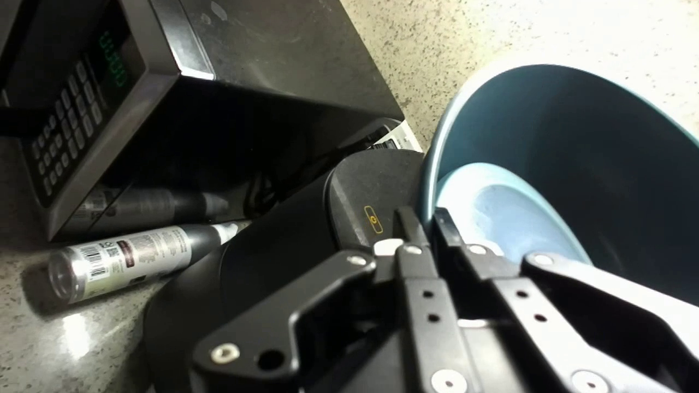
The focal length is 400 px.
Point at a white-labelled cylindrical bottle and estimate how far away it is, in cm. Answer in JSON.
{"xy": [142, 258], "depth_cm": 40.8}
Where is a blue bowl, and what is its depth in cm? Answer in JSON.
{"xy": [579, 147], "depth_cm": 23.5}
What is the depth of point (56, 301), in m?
0.381
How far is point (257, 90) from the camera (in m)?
0.300
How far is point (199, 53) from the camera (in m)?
0.268
